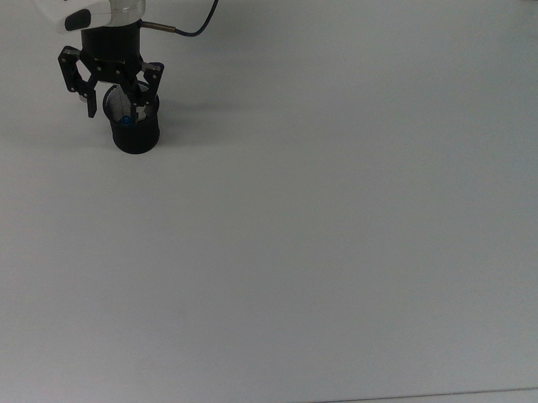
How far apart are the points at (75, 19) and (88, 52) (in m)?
0.076
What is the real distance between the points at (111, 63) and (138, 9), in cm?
9.8
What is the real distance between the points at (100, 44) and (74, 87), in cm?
10.9
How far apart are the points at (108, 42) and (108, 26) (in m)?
0.019
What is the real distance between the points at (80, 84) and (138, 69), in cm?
9.6
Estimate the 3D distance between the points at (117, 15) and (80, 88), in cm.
16.1
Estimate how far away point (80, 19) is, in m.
0.616
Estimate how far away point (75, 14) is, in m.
0.607
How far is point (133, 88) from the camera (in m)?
0.743
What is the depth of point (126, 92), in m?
0.741
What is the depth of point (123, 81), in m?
0.729
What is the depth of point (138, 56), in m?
0.709
